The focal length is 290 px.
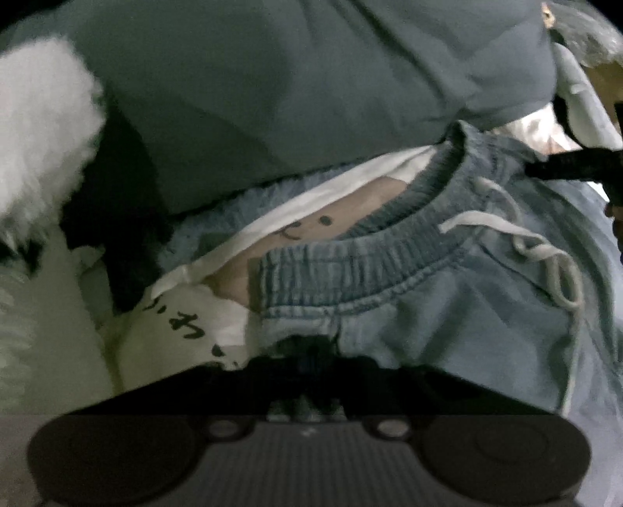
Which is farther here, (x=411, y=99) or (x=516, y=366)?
(x=411, y=99)

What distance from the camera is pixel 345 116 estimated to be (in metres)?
0.197

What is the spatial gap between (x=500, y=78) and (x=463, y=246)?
0.227 metres

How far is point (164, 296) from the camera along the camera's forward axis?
0.531ft

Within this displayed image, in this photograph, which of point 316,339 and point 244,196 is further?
point 244,196

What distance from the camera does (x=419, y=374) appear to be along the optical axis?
8.5cm

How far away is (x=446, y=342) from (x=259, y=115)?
18.6cm

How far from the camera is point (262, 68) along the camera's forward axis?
0.479ft

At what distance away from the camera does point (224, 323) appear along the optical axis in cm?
16.5

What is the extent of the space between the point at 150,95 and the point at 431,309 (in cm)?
21.8

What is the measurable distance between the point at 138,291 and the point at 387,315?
17.1 centimetres

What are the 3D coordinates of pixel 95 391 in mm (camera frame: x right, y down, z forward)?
(-95, 51, 93)

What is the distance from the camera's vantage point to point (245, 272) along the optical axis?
0.612ft

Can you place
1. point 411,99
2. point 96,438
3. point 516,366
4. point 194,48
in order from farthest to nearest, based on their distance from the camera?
point 411,99 > point 516,366 > point 194,48 > point 96,438

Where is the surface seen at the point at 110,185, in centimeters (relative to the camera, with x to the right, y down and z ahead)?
(-13.0, -5.9, 14.7)

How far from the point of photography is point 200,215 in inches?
8.63

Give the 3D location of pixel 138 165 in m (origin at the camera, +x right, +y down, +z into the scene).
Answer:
(-0.111, -0.071, 0.151)

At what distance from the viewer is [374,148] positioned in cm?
23.8

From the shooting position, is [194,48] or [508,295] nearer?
[194,48]

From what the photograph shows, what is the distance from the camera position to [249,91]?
152 mm

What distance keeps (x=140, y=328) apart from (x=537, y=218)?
0.348 meters

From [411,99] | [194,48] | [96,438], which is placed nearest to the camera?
[96,438]

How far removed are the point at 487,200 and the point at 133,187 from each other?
0.897ft
